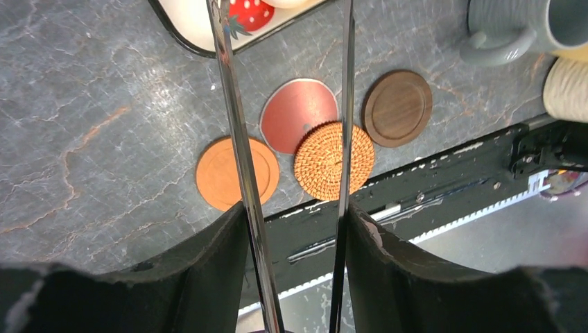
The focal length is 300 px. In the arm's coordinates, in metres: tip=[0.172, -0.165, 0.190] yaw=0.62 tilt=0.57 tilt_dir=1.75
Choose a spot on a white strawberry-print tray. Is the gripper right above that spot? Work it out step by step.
White strawberry-print tray: pixel (258, 20)
Spot straight below the gripper: (250, 123)
Gap right in the picture ≈ 0.012 m
Gap up in the picture ≈ 0.096 m
Picture right, in the arm's axes = (cos(yaw), sin(yaw)) = (cos(0.62), sin(0.62)) = (0.814, 0.581)
Picture up, in the arm's axes = (-sin(yaw), cos(yaw)) = (-0.581, 0.814)
Move = gap right × picture right + gap up × picture up = 0.012 × (0.814, 0.581) + 0.096 × (-0.581, 0.814) = (-0.046, 0.085) m
New position = tip + move = (0.172, -0.165) + (-0.046, 0.085) = (0.126, -0.080) m
Length of the move = √((-0.046)² + 0.085²) = 0.097 m
Lined up (within 0.02 m)? 0.097 ≥ 0.02, so no
